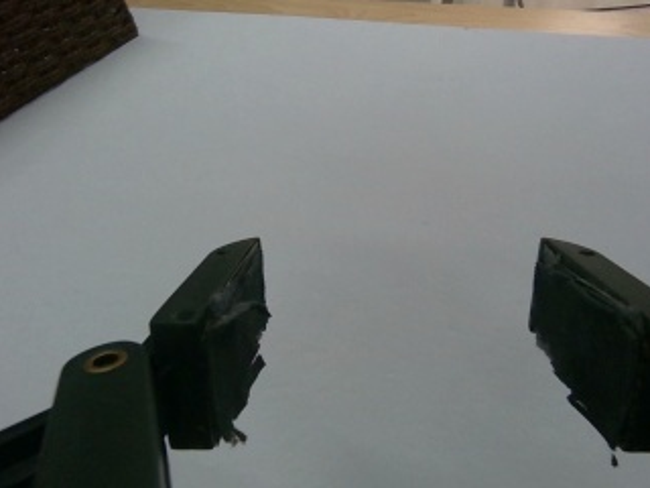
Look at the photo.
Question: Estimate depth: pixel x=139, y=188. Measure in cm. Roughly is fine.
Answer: 30 centimetres

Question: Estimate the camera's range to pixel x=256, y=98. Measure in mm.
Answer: 350 millimetres

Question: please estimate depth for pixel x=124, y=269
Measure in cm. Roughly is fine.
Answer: 25 centimetres

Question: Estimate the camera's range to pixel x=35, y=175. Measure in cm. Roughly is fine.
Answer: 32 centimetres

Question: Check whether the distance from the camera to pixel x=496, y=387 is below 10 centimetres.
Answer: nope

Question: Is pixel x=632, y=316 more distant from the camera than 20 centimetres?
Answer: nope

